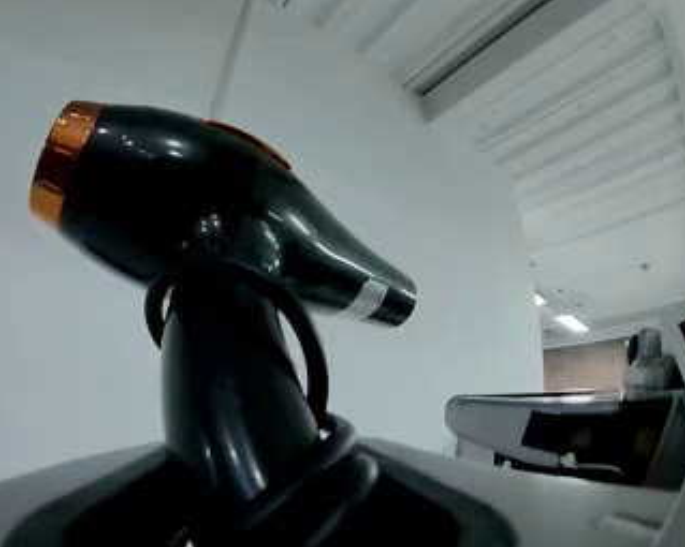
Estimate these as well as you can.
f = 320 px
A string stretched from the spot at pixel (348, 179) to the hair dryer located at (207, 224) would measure 96.4 cm.
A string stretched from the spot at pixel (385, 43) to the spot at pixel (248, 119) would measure 99.8 cm.
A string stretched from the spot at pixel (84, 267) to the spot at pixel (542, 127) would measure 232.3 cm.
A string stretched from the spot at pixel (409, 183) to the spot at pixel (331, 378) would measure 83.0 cm.
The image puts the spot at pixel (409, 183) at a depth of 126.3 cm.
